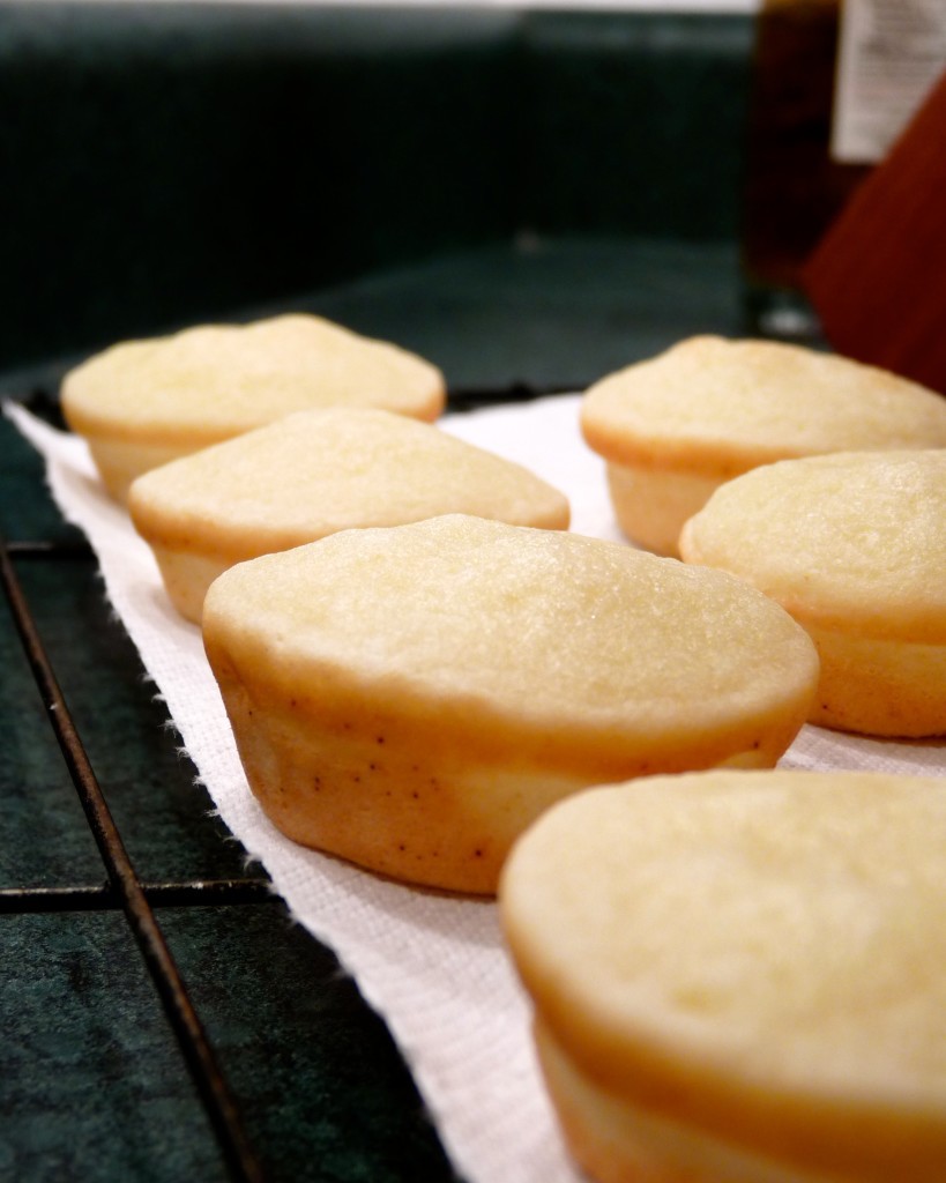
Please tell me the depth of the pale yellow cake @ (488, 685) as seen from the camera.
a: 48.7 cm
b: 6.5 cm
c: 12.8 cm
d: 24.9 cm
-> d
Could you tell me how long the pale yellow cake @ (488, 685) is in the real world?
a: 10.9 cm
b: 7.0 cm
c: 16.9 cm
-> b
